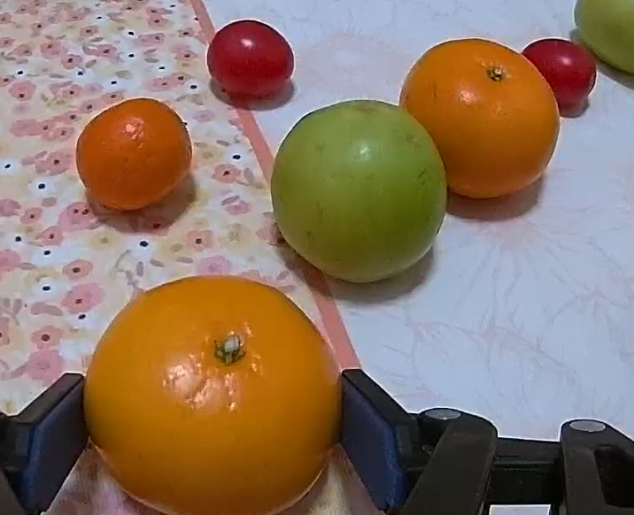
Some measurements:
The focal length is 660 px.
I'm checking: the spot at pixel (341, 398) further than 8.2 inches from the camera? no
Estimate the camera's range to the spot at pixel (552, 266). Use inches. Approximately 8.6 inches.
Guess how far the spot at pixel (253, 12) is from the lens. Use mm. Close to 294 millimetres.
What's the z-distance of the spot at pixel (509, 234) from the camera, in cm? About 22.5 centimetres.
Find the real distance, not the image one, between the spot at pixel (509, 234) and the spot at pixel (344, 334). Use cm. Somewhere around 7.4 centimetres.
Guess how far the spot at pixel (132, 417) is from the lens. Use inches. 4.9 inches.
